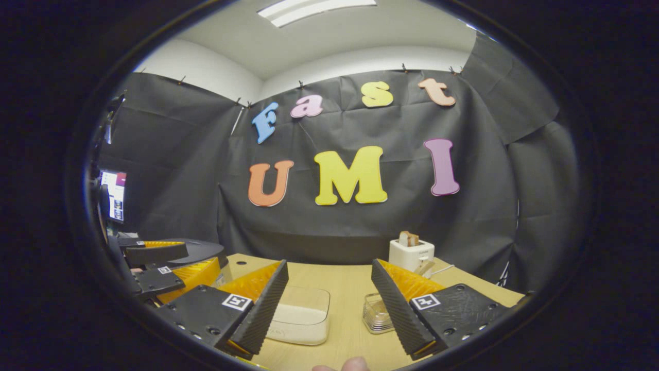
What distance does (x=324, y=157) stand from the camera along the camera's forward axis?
2.952 ft

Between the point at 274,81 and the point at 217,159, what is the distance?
1793 millimetres

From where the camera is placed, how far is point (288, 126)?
1.056 m

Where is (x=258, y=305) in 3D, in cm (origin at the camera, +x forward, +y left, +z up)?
(6.9, 3.8, -6.5)

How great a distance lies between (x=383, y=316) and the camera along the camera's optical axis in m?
0.236

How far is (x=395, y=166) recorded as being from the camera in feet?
2.452

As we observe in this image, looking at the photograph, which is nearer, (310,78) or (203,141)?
(203,141)

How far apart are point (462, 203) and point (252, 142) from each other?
1.432m

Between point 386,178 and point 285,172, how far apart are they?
22.71 inches

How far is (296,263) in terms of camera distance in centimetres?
86.3

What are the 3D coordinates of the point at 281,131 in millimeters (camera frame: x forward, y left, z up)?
(1069, 321, 540)

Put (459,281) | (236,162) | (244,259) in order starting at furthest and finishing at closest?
(236,162)
(244,259)
(459,281)

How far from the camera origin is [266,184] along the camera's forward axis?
101.9 centimetres

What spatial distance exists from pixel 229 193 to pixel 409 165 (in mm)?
1148

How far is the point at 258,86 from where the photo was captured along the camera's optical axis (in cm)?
185.7

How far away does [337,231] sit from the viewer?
0.807 meters

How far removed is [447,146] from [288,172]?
0.890m

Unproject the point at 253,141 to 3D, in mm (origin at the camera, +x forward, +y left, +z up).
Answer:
(1160, 578, 516)

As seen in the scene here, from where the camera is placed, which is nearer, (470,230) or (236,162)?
(470,230)

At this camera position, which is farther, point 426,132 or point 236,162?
point 236,162

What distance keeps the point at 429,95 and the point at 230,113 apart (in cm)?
165.0

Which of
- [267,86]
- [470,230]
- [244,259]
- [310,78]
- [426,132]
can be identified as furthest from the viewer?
[267,86]

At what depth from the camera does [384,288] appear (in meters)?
0.107
